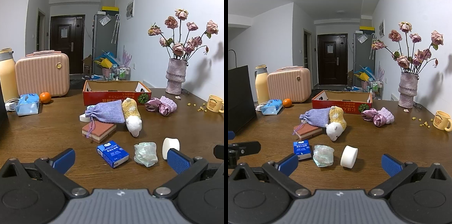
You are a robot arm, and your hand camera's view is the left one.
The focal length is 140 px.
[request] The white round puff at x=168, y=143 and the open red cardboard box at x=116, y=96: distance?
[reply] Somewhere around 377 mm.
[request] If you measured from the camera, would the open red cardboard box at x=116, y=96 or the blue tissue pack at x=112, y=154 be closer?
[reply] That would be the blue tissue pack.
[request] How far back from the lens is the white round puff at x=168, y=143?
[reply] That's 358 mm.
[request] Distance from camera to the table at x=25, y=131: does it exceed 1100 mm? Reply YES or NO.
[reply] NO.
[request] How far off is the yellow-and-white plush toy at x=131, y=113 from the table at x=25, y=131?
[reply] roughly 395 mm
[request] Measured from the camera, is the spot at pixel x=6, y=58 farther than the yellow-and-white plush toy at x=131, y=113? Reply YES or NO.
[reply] YES.
